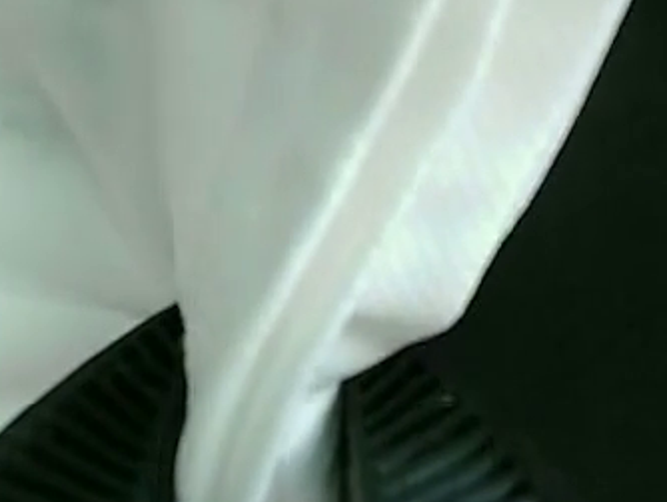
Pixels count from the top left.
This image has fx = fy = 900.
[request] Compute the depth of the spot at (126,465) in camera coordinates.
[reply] About 0.096 metres.
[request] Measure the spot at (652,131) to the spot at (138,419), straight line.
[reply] About 0.156 metres.
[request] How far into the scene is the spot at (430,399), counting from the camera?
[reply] About 0.105 metres.
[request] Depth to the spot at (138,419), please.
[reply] About 0.102 metres.
